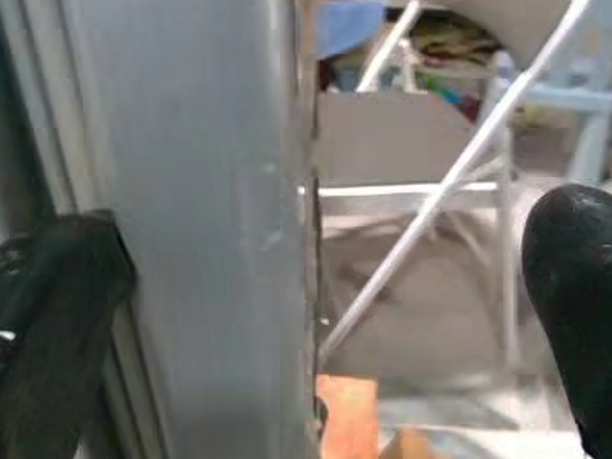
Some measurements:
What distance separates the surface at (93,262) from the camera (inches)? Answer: 3.4 in
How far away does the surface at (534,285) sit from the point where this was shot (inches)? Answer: 3.9 in
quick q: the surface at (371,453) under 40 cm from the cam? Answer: nope
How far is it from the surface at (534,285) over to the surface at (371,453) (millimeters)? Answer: 764 mm
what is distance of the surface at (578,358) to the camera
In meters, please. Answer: 0.084 m
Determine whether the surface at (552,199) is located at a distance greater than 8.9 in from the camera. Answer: nope
